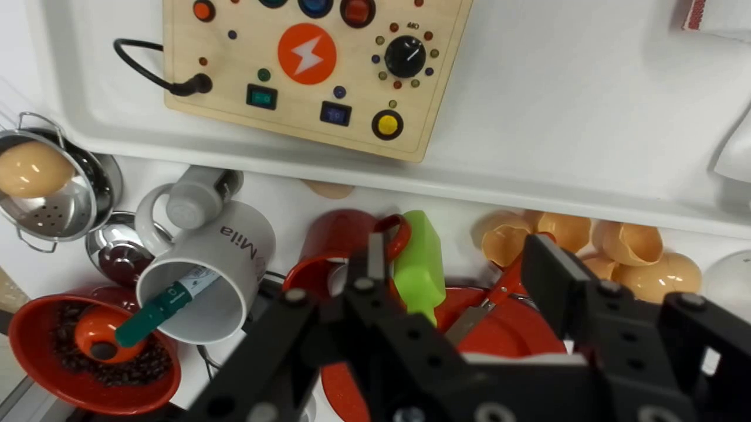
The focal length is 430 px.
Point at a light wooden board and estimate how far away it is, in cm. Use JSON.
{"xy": [356, 67], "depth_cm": 28.9}
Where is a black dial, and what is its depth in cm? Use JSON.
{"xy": [405, 57], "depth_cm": 27.8}
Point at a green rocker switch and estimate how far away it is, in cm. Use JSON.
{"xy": [261, 97], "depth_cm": 30.2}
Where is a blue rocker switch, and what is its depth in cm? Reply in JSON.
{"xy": [335, 113], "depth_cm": 30.4}
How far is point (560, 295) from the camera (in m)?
0.14
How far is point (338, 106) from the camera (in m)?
0.30
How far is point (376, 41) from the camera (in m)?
0.28
